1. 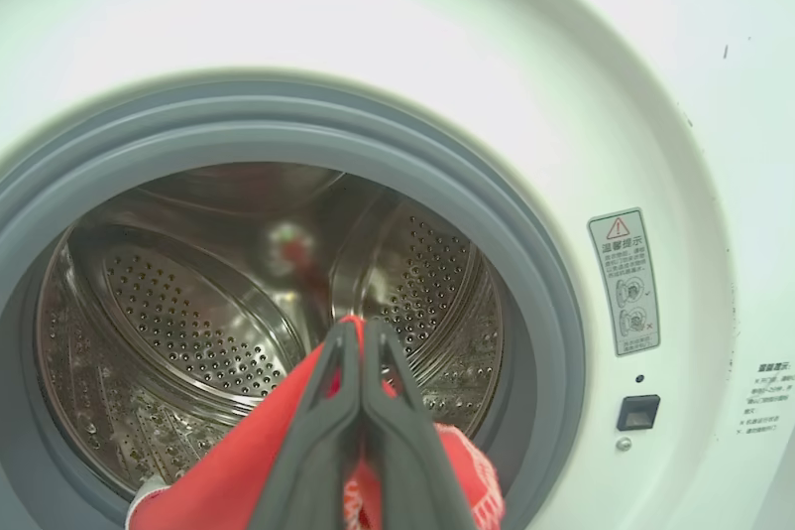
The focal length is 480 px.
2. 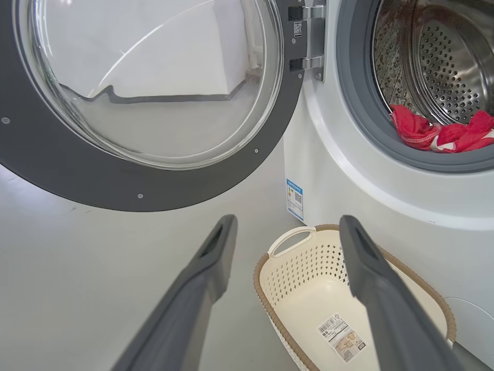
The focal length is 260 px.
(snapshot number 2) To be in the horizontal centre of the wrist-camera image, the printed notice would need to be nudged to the left.
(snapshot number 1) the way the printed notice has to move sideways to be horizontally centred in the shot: left.
